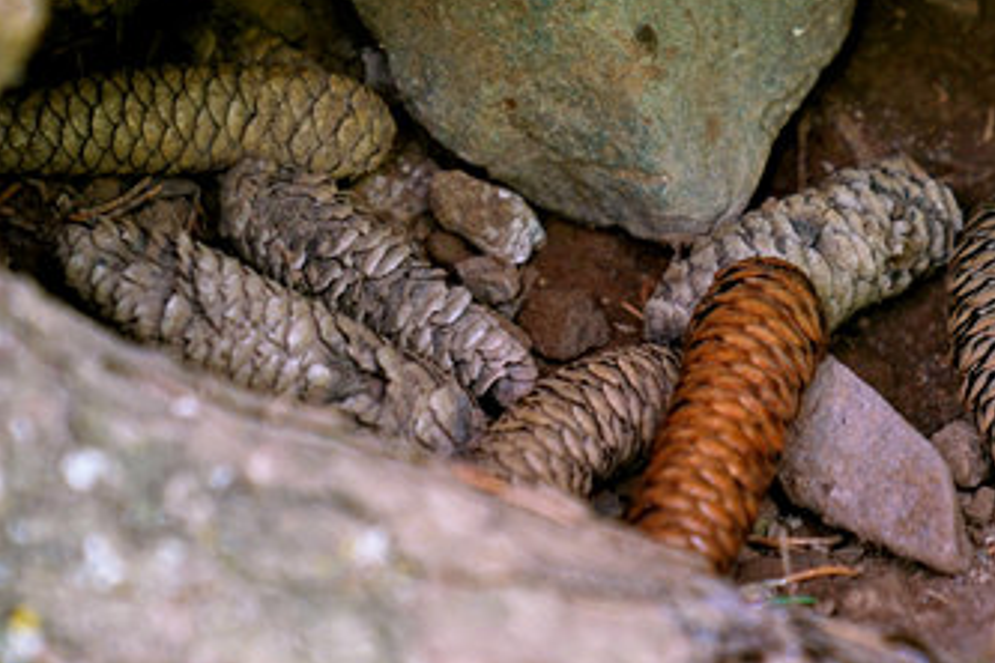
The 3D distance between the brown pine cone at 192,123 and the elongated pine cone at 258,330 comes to 6.4 cm.
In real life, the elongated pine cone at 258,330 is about 10.8 cm long.
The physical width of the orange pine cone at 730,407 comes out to 2.6 cm.
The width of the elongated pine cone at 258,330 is 2.5 cm.
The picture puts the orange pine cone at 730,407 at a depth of 50.9 cm.
